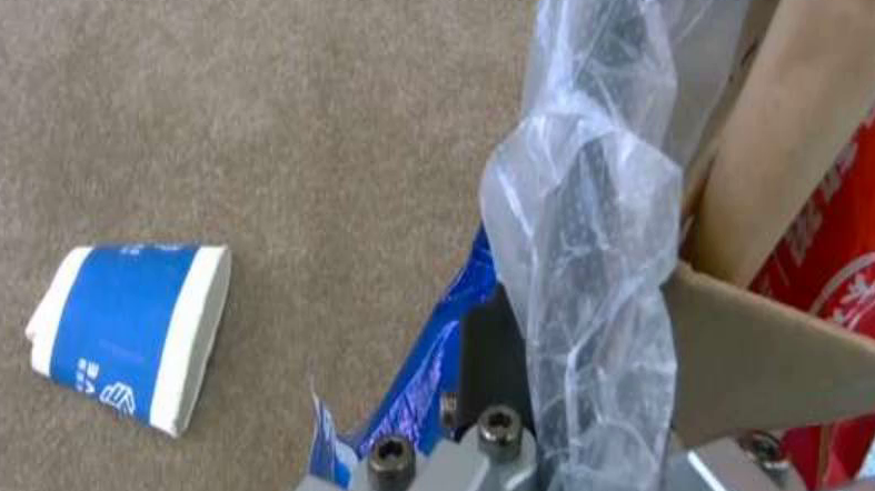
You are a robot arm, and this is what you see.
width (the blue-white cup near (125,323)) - 12.2 cm
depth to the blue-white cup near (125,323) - 38.5 cm
